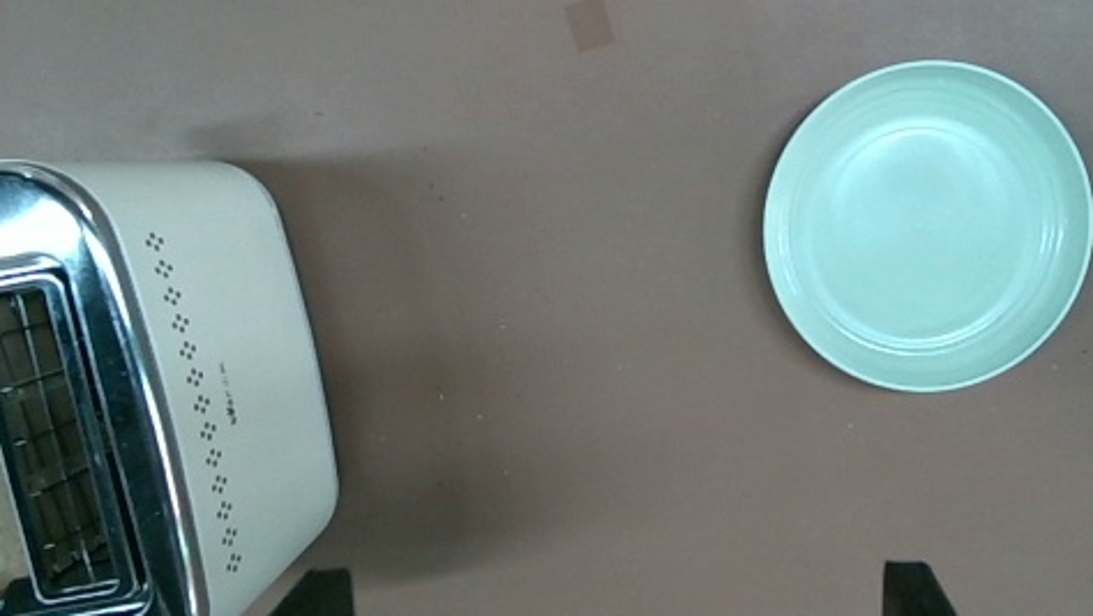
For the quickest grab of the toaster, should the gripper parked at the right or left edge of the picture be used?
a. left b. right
a
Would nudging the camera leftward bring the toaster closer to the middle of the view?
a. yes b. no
a
